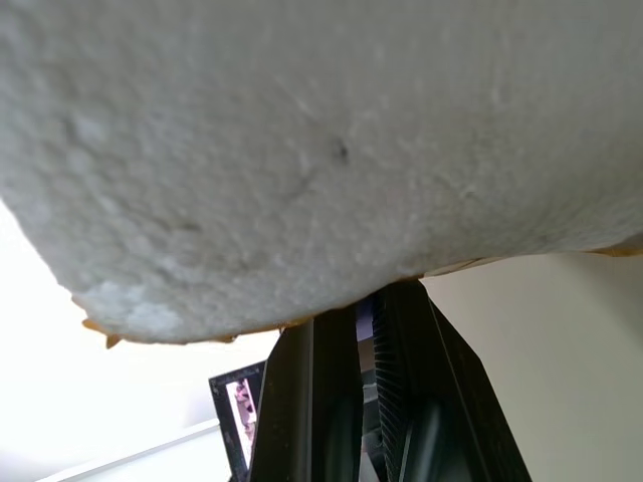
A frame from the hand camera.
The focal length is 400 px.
Question: Of the two, the surface at (249, 63) and the surface at (596, 238), which is closest to the camera?
A) the surface at (249, 63)
B) the surface at (596, 238)
Answer: A) the surface at (249, 63)

Question: What distance is there between the surface at (326, 363) and the surface at (328, 250)?
Answer: 0.9 inches

Question: Estimate the real-world distance between the surface at (272, 283) and the surface at (551, 249).
A) 1.4 inches
B) 2.0 inches
C) 1.0 inches
Answer: B) 2.0 inches

Question: Is the surface at (326, 363) less than 1 inch out from the lens?
A) No
B) Yes
Answer: A) No

Question: At what distance from the camera does the surface at (328, 250) appear?
A) 2.1 inches
B) 1.1 inches
C) 3.8 inches
Answer: A) 2.1 inches

Question: How far do you reckon the surface at (532, 236) is from the surface at (596, 238)?
Answer: 0.7 inches

